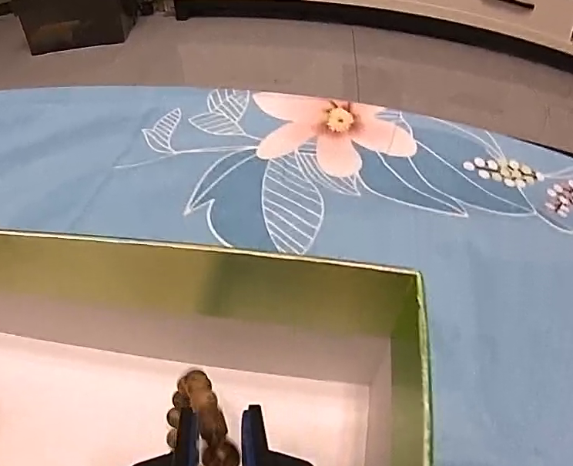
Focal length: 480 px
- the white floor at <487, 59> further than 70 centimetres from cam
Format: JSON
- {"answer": true}
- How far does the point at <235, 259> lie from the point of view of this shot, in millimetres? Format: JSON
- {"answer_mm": 138}
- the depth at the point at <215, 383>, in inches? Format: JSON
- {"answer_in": 7.1}
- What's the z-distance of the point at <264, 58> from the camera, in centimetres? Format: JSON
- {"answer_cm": 137.9}
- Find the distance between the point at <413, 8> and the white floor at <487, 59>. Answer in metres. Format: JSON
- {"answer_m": 0.318}
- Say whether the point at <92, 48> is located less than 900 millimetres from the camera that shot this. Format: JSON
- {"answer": false}
